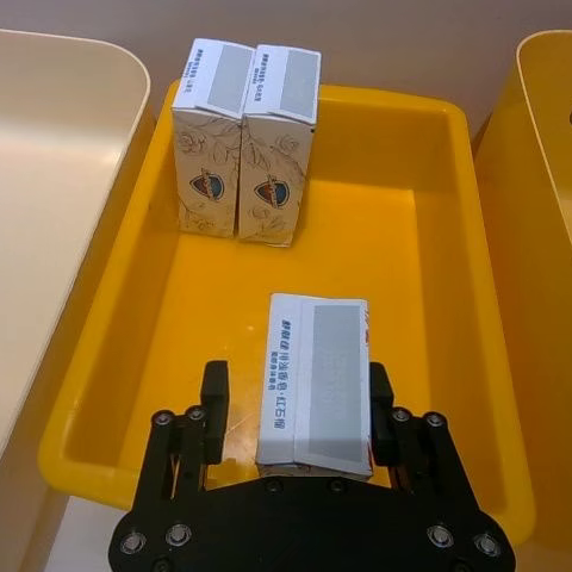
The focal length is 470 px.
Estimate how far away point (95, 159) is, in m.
0.347
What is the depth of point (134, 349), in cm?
23.8
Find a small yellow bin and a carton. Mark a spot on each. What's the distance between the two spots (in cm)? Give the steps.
Small yellow bin: at (390, 232), depth ≈ 31.9 cm
Carton: at (207, 107), depth ≈ 22.6 cm
Gap in the image plane ≈ 12.3 cm
Depth gap = 31.9 - 22.6 = 9.3 cm
Straight-line distance = √(gap in the image plane² + depth gap²) = √(12.3² + 9.3²) = 15.4 cm
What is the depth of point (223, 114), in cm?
22.6
